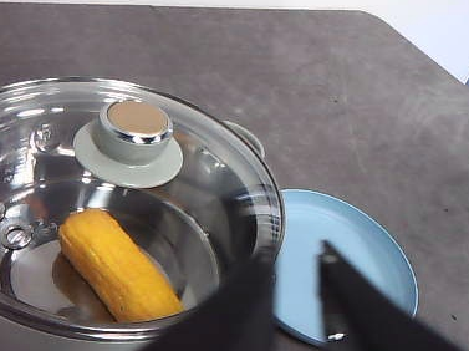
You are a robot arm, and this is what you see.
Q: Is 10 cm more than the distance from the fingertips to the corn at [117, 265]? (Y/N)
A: N
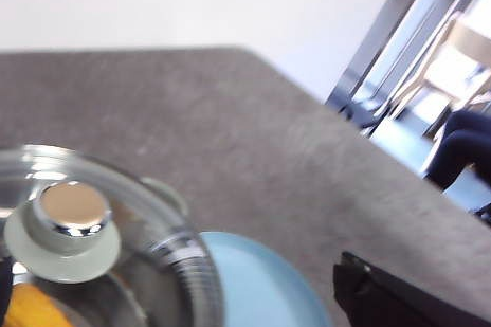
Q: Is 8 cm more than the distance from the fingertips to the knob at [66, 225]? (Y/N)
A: N
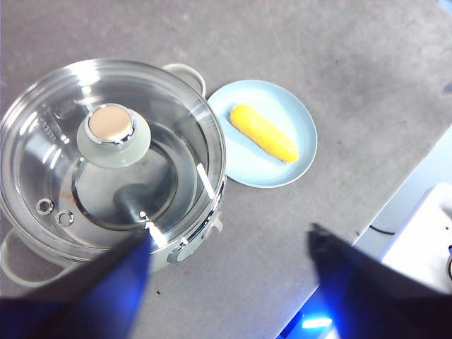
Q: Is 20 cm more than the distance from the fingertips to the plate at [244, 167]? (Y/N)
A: N
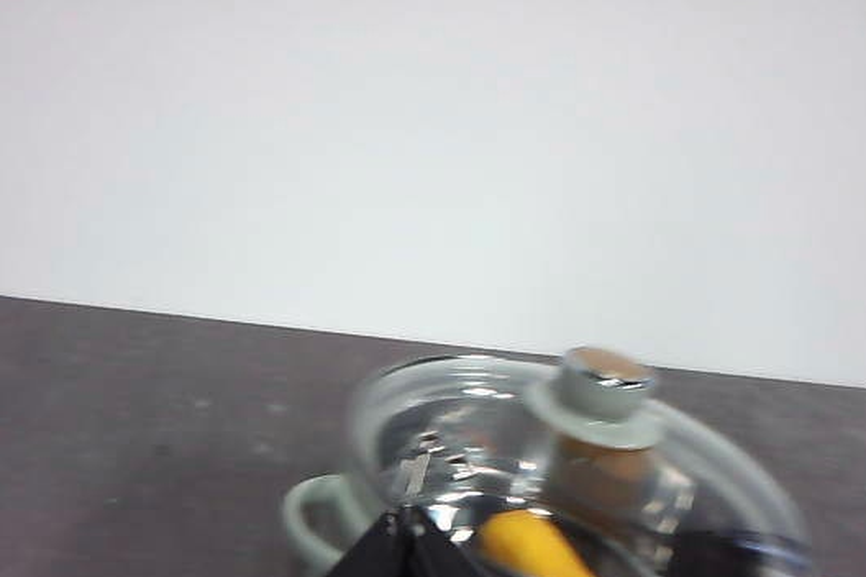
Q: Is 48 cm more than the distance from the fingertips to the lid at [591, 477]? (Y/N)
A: Y
